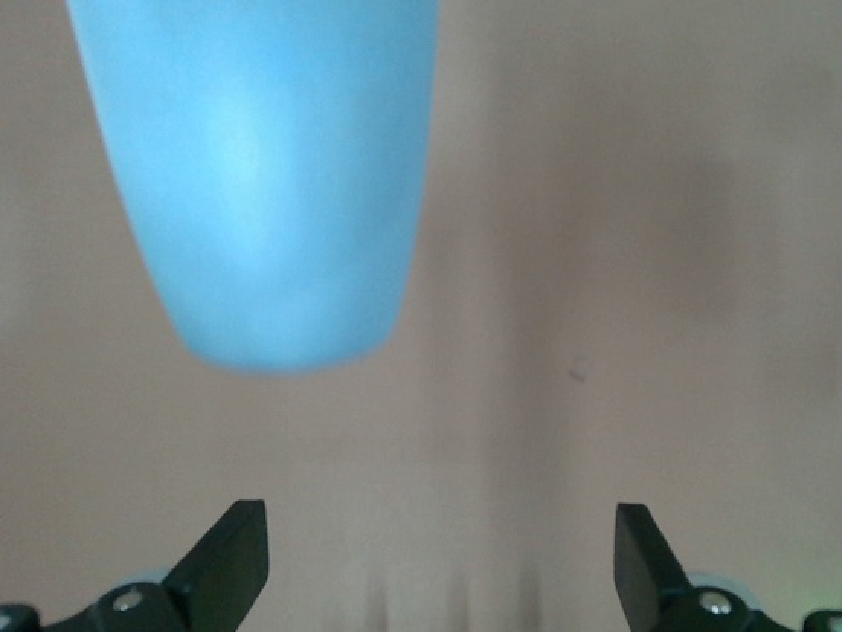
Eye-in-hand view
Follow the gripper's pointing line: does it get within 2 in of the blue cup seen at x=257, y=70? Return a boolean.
False
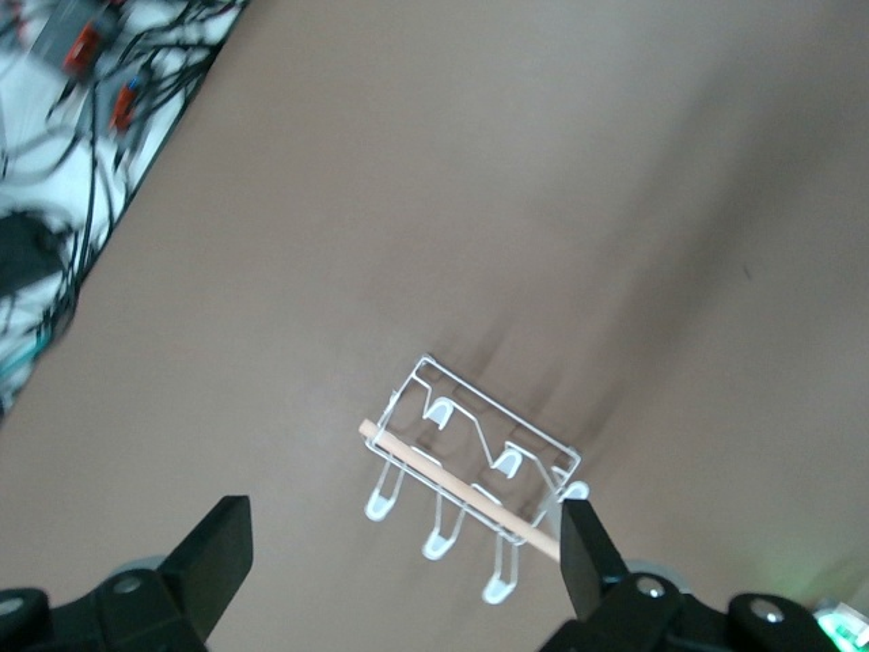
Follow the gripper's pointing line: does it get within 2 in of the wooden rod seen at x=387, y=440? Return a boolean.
False
